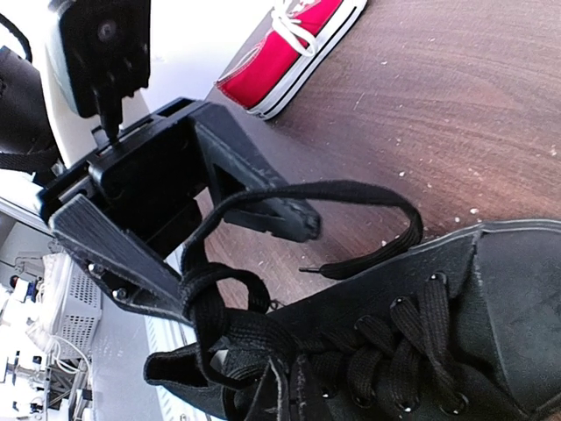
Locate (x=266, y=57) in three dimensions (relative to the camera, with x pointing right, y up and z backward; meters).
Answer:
(-0.020, 0.160, -0.288)

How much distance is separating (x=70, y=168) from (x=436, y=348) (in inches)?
6.42

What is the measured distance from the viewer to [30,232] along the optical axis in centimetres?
105.1

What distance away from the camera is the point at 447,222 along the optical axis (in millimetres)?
141

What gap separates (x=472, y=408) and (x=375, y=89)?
0.740ft

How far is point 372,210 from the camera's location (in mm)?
182

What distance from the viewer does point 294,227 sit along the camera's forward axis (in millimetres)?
128

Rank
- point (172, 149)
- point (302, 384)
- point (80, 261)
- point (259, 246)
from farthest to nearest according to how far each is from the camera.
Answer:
1. point (259, 246)
2. point (172, 149)
3. point (80, 261)
4. point (302, 384)

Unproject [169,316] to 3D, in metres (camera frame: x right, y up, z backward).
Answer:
(-0.047, -0.044, -0.109)

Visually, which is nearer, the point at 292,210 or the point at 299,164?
the point at 292,210

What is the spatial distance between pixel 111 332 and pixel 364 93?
0.622 metres

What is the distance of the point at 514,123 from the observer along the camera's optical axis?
4.95 inches

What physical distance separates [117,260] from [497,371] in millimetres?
128

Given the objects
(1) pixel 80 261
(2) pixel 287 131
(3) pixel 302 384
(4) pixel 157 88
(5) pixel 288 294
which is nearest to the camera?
(3) pixel 302 384

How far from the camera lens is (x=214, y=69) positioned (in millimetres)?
646

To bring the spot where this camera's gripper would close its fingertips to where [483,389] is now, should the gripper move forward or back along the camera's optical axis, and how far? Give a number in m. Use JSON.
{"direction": "back", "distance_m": 0.028}

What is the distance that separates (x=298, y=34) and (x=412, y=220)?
0.233m

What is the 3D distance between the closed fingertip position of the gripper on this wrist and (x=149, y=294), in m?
0.070

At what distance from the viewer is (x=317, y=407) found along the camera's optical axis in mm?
61

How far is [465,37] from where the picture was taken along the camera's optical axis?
0.169m

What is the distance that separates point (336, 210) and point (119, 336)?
19.09 inches

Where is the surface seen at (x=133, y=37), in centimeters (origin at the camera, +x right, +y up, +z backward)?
(-5.3, 6.0, -8.3)

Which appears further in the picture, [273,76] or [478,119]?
[273,76]

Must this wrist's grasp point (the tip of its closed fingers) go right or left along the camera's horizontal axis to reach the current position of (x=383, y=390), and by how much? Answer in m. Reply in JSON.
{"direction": "right", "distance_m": 0.031}

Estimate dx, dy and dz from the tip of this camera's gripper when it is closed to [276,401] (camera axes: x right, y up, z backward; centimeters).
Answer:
(-0.4, 0.5, 2.7)

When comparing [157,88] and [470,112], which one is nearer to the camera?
[470,112]

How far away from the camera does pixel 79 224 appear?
0.300 ft
